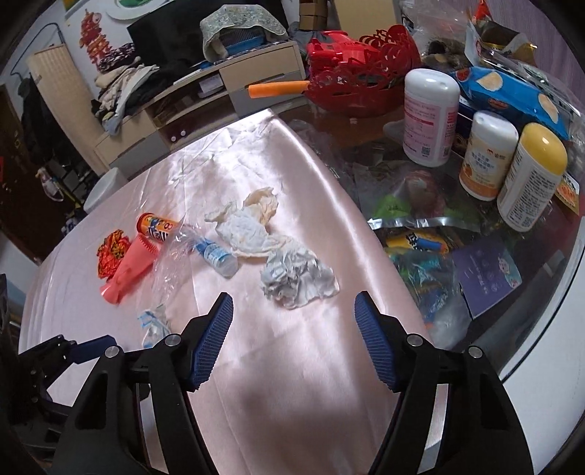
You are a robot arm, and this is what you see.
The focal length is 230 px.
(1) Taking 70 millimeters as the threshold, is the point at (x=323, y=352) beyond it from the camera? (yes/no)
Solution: yes
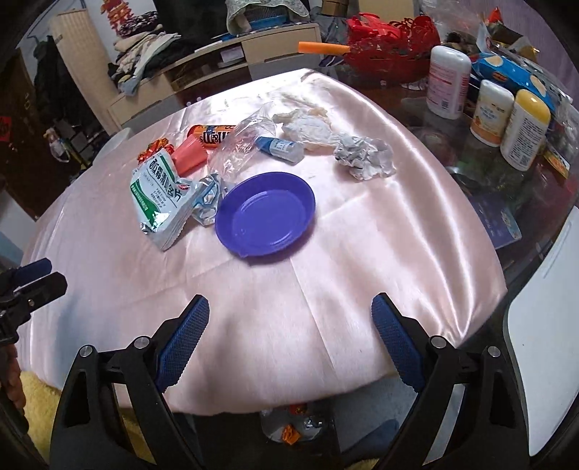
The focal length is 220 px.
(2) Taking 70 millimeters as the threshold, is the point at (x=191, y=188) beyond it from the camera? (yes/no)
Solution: yes
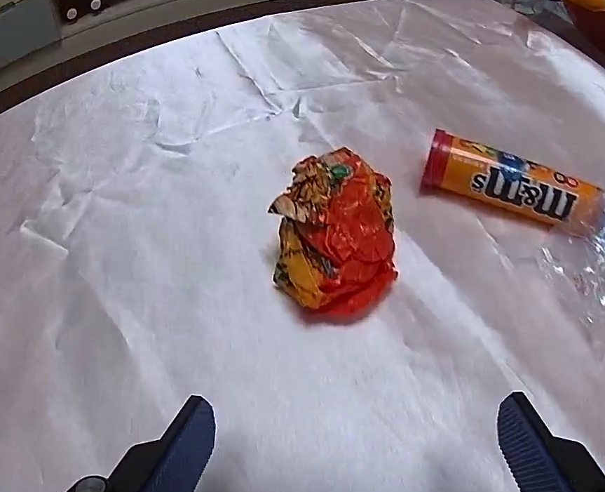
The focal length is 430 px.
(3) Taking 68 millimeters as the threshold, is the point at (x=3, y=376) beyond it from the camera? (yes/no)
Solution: yes
